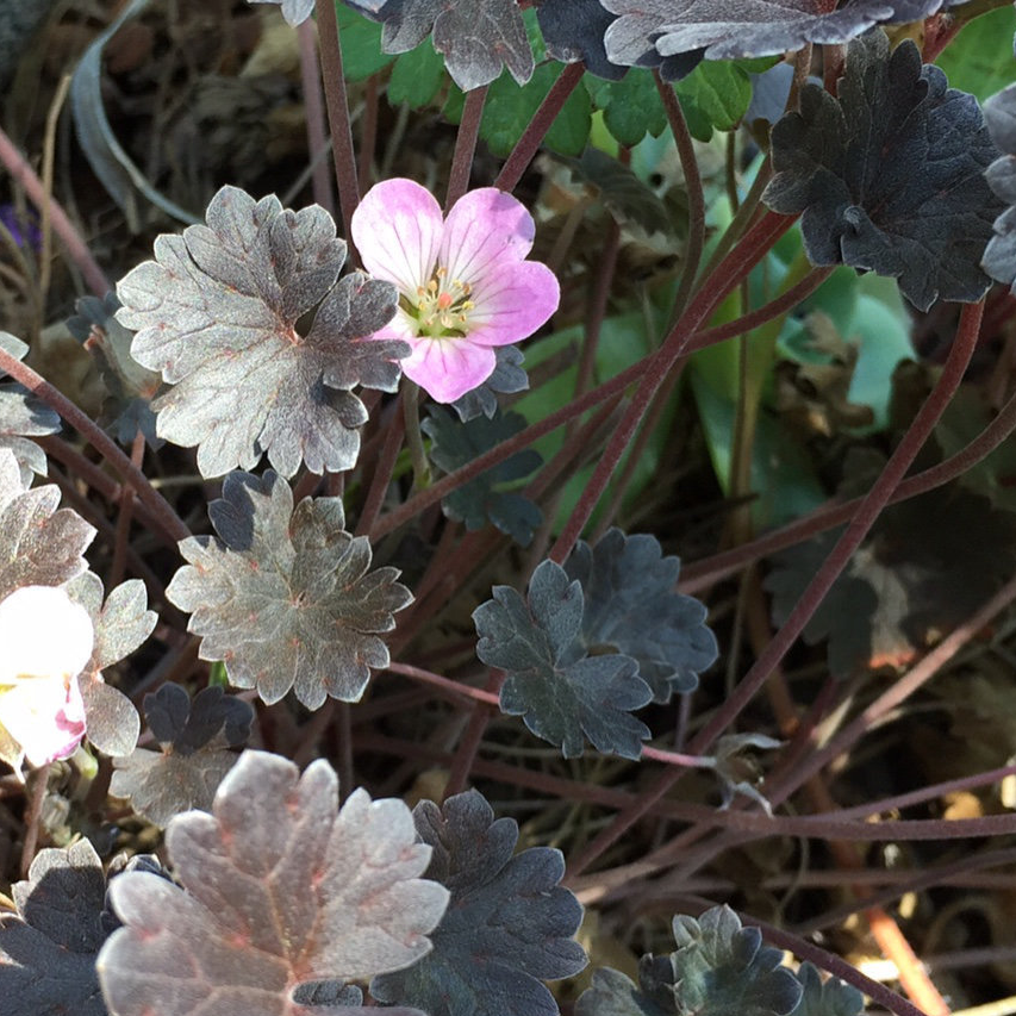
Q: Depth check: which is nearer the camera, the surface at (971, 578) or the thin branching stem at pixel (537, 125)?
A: the thin branching stem at pixel (537, 125)
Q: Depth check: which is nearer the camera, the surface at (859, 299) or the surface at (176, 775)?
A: the surface at (176, 775)
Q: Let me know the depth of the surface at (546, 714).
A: 261 mm
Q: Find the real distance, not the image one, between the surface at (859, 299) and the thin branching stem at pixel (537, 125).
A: 150 mm
